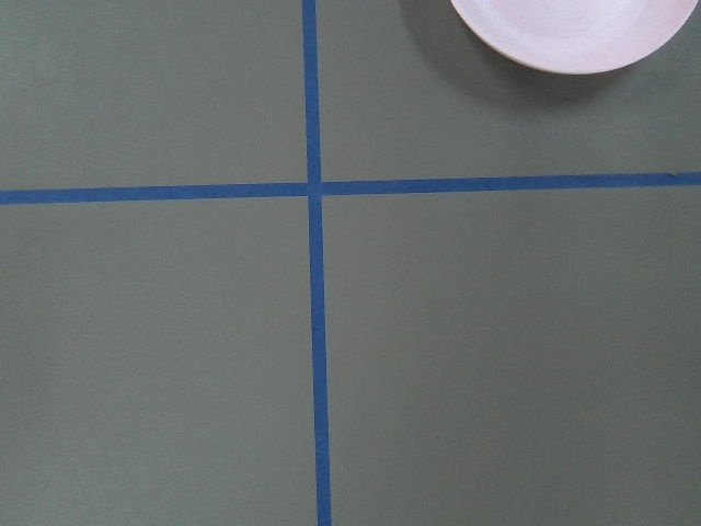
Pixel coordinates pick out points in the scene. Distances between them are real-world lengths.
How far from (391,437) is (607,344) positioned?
0.573ft

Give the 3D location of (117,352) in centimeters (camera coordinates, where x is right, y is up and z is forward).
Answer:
(-17.0, -6.4, 37.2)

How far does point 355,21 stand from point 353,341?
239mm

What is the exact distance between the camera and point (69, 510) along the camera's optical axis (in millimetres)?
369

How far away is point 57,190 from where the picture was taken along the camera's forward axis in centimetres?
37.4

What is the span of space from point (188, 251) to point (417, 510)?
0.833 ft

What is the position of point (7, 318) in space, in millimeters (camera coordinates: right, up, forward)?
(-252, -39, 371)

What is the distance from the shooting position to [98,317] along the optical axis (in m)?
0.37

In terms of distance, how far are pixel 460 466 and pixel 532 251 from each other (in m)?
0.17

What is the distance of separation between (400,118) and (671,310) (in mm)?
249

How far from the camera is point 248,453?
1.220 feet

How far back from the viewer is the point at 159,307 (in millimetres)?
373

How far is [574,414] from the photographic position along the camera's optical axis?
0.38 meters

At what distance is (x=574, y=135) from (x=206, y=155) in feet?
0.90

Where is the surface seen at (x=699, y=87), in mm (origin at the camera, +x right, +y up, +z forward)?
(265, 135, 383)

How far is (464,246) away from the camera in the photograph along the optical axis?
37.8cm

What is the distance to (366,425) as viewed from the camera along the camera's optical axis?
37.4cm

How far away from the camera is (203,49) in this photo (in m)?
0.38
